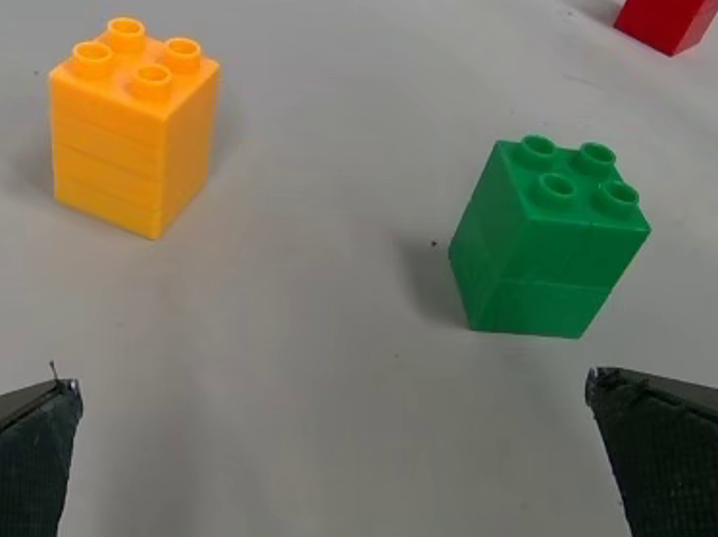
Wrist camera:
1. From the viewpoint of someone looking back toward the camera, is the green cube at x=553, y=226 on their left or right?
left
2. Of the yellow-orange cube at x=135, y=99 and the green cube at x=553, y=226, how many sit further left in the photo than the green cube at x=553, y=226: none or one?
one
